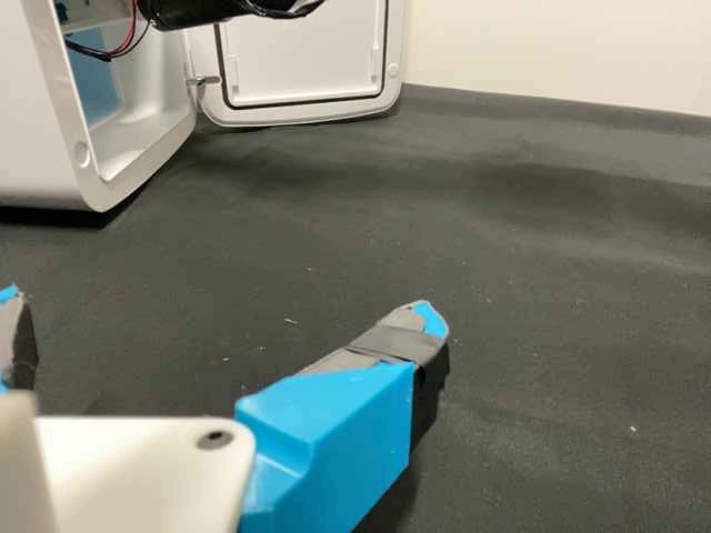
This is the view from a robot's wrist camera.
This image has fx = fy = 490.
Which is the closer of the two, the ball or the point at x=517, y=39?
Not in the image.
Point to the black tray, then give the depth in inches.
Not in this picture.
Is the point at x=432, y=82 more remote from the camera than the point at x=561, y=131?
Yes.
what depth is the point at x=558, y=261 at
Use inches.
~10.6 in.
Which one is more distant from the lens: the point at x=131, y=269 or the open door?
The open door.
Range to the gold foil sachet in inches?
Gold foil sachet not visible.
